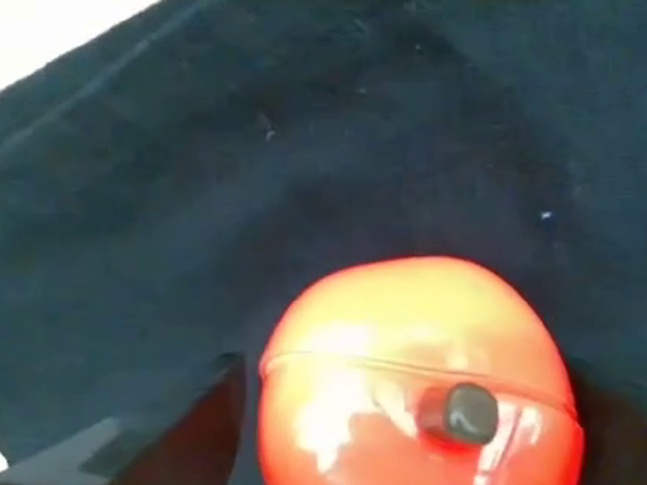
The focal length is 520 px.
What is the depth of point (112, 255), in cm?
10.6
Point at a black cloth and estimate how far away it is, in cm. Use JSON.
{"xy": [585, 140], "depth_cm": 8.2}
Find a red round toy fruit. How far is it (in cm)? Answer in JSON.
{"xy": [423, 438], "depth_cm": 7.5}
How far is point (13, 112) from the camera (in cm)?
9.4
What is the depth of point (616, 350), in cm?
10.2
